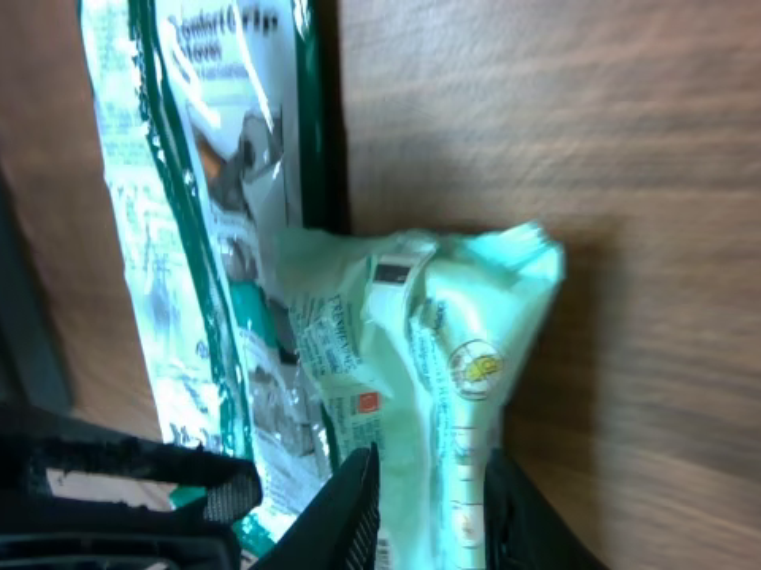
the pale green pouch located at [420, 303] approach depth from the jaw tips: 3 centimetres
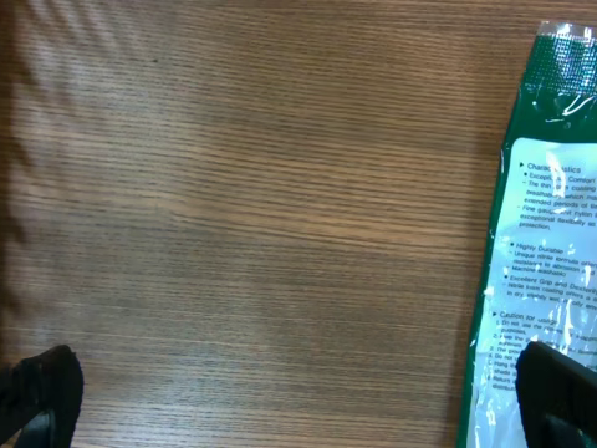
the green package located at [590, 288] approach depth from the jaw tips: 8 centimetres
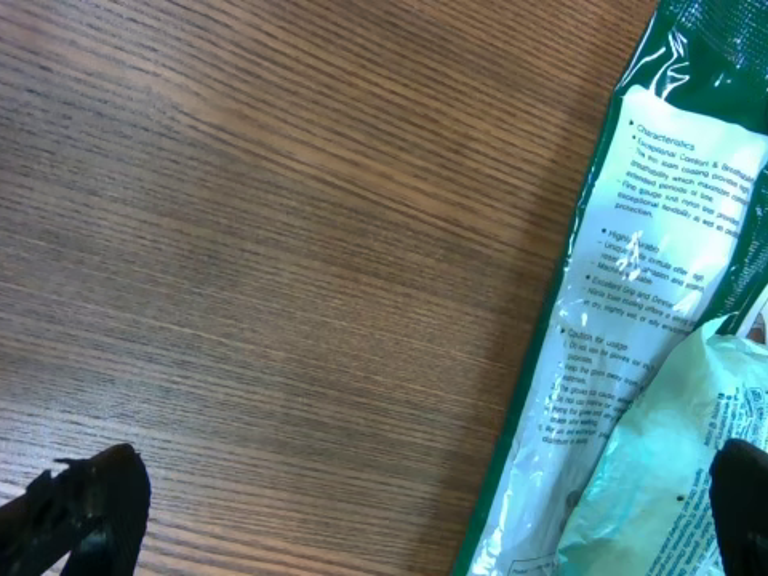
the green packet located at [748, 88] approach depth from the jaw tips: 10 centimetres
